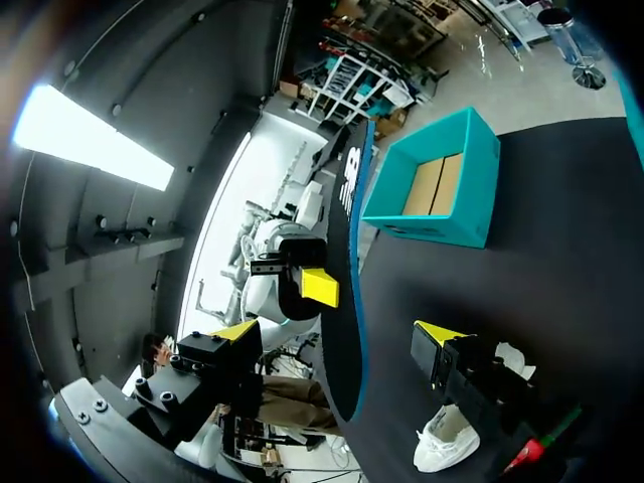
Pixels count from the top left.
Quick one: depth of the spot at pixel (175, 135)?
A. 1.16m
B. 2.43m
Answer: B. 2.43m
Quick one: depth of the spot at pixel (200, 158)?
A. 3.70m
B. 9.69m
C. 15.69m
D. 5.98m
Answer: A. 3.70m
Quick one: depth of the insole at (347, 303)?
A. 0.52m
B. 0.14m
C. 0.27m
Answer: B. 0.14m
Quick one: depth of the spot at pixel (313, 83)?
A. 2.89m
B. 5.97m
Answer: A. 2.89m
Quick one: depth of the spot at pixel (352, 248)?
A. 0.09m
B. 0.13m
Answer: B. 0.13m
